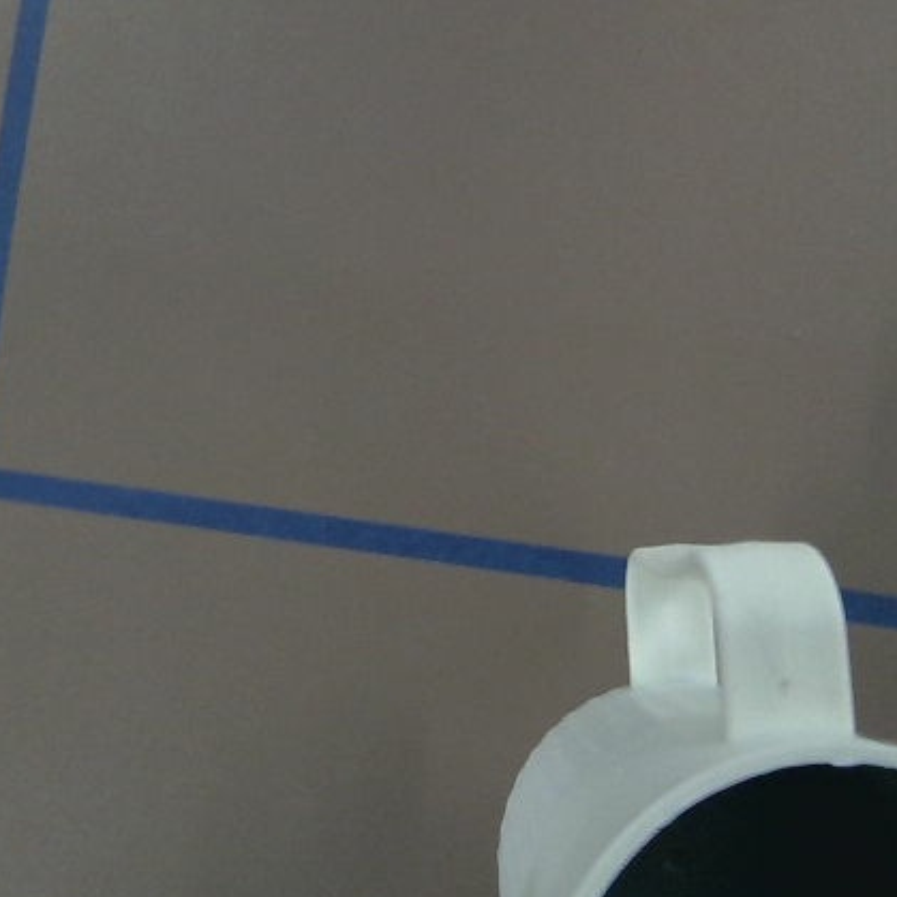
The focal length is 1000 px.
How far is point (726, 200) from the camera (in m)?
0.309
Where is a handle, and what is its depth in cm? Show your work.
Position in the image: (743, 619)
Opposite edges: (733, 544), (744, 736)
Apparent size = sqrt((744 - 733)**2 + (736 - 544)**2) = 192 px
Real size ~ 2.9 cm
Depth = focal length * real size / apparent size = 1000 * 2.9 / 192 = 15.1 cm
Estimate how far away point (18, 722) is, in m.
0.317
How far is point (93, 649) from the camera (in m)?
0.317
